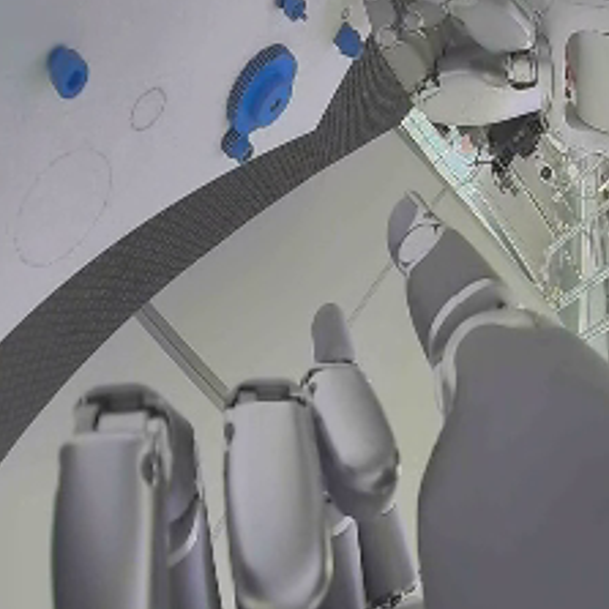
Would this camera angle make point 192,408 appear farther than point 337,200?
No

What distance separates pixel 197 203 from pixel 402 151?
128.7 centimetres

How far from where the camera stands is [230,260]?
1253mm

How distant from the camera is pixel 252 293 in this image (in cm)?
126.2

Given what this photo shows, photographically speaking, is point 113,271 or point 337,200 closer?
point 113,271

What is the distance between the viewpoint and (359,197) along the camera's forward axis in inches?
55.21

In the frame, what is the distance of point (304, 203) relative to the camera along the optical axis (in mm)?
1346

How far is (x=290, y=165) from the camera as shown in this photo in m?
0.49

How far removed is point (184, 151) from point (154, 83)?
0.07 m

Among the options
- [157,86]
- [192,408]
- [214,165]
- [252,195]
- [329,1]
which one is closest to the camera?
[157,86]

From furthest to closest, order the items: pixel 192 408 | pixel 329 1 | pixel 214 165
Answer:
pixel 192 408 → pixel 214 165 → pixel 329 1

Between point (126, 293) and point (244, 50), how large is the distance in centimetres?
20.2

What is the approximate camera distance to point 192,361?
1.13 meters

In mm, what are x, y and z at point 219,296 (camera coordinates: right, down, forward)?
(-275, -25, 1224)

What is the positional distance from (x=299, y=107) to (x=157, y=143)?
0.595 ft

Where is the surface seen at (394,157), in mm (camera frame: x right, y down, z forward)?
(341, -488, 1455)

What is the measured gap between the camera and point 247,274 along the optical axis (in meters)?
1.26

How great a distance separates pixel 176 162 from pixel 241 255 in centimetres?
99.8

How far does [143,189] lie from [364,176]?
1244mm

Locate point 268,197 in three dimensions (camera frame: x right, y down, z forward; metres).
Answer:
(-0.051, -0.116, 0.515)

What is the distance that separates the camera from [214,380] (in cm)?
114.4

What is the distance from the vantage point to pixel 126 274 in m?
0.32
